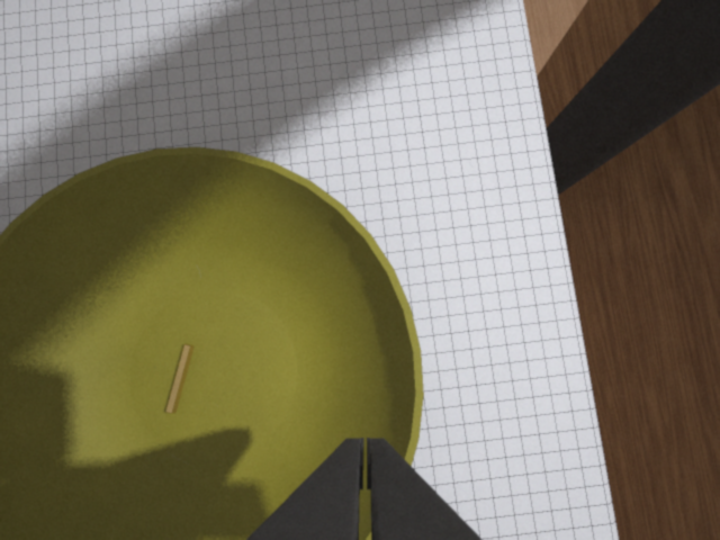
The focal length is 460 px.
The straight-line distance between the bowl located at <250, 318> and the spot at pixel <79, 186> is 8.8 cm.
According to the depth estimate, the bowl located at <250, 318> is 21.2 cm from the camera.
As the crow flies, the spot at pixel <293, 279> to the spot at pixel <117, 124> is 12.1 cm.
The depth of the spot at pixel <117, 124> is 22.9 cm.
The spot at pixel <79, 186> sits 18.1 cm from the camera.
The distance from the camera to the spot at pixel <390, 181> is 22.3 cm.
